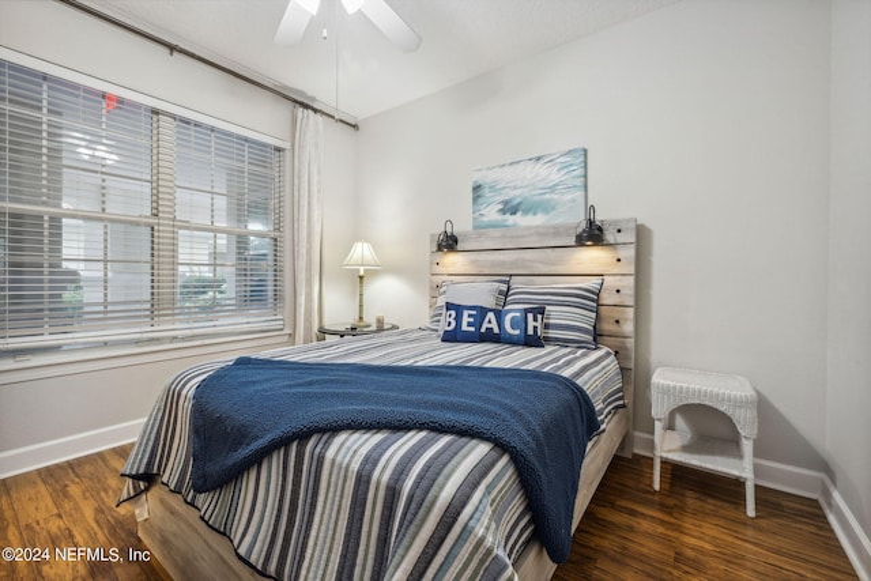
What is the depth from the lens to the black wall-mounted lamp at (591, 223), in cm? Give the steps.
Opposite edges: (590, 204), (590, 246)
Actual size parallel to the image plane ~ 25.8 cm
Size in the image = 246 - 204 = 42 px
Focal length ~ 380 px
Depth = focal length * actual size / size in the image = 380 * 25.8 / 42 = 233.4 cm
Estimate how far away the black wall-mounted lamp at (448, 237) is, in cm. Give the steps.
Opposite edges: (447, 219), (447, 251)
Actual size parallel to the image plane ~ 26.0 cm
Size in the image = 251 - 219 = 32 px
Depth = focal length * actual size / size in the image = 380 * 26.0 / 32 = 308.8 cm
